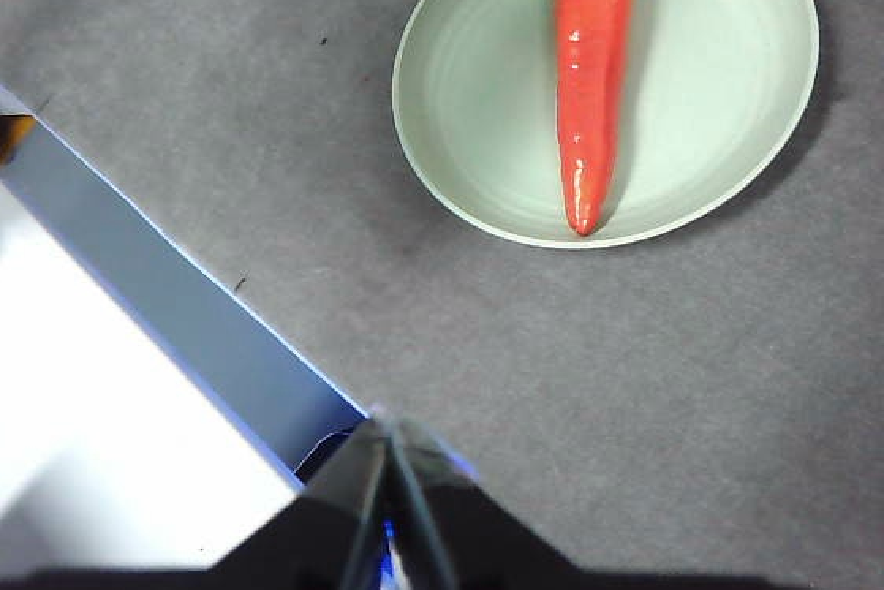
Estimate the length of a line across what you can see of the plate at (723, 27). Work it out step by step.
Actual span ≈ 19.6 cm
Edge pixels: (392, 82), (813, 82)
Apparent span = 813 − 392 = 421 px
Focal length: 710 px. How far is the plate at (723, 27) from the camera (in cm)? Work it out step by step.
Depth = focal length × actual span / apparent span = 710 × 19.6 / 421 = 33.1 cm
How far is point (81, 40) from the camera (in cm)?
49.7
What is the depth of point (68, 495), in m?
0.404
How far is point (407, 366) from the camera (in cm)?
35.7
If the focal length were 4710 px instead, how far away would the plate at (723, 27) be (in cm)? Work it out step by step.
Depth = focal length × actual span / apparent span = 4710 × 19.6 / 421 = 219.3 cm
